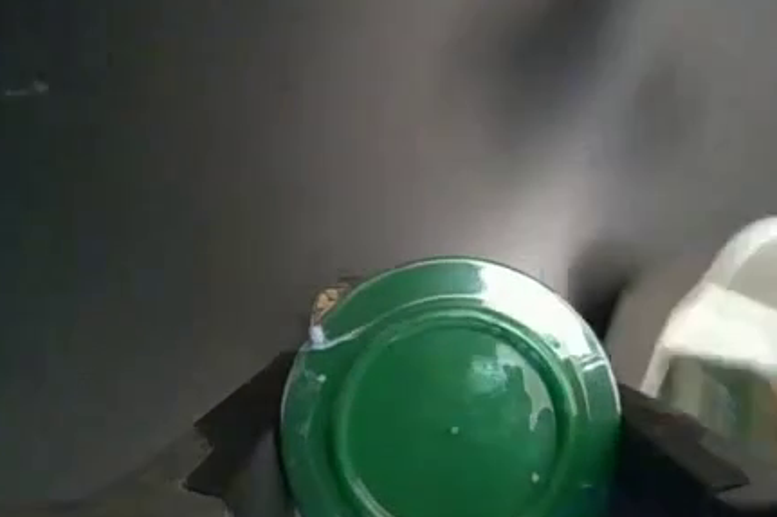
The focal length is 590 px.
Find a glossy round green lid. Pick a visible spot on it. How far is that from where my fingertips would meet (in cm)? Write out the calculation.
Where the fingertips would meet: pixel (427, 377), depth ~ 10.9 cm
Glossy round green lid: pixel (451, 402), depth ~ 7.7 cm
Ahead = object depth - fingertip depth = 7.7 - 10.9 = -3.2 cm
Right of the fingertips ~ 0.0 cm
Down from the fingertips ~ -0.2 cm
Total distance = sqrt(ahead**2 + right**2 + down**2) = sqrt((-3.2)**2 + 0.0**2 + (-0.2)**2) = 3.2 cm
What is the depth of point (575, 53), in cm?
27.5
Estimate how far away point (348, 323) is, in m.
0.08
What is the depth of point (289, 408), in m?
0.08
